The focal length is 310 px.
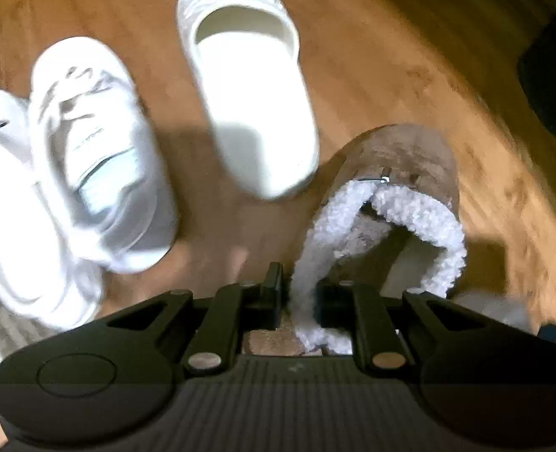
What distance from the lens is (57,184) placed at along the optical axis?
0.622ft

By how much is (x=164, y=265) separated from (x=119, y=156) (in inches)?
3.73

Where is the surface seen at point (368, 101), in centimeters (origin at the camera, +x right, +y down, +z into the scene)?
(9.1, -12.6, 29.0)

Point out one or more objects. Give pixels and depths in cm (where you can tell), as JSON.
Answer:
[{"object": "wooden floor", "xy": [376, 54], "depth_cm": 30.4}, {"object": "tan fleece-lined slipper", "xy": [402, 172]}, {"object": "white fleece collar", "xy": [305, 273]}, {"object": "white slide sandal", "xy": [250, 96], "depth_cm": 24.2}]

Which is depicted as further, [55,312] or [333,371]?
[55,312]

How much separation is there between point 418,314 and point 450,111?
30.9 centimetres

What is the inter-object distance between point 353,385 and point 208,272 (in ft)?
0.672

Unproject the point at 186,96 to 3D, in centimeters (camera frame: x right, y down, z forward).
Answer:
(-8.9, -12.2, 27.3)

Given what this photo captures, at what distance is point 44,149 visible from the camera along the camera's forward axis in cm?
18.0

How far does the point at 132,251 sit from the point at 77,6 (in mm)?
378

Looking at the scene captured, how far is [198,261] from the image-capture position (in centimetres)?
24.8

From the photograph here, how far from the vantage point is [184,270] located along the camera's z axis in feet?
0.804

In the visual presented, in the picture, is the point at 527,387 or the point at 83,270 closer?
the point at 527,387

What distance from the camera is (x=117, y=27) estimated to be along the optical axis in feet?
0.930

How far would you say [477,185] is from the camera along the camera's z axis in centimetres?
28.2

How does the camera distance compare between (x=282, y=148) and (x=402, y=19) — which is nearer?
(x=282, y=148)

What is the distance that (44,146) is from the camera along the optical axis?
0.180 m

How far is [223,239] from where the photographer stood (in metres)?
0.253
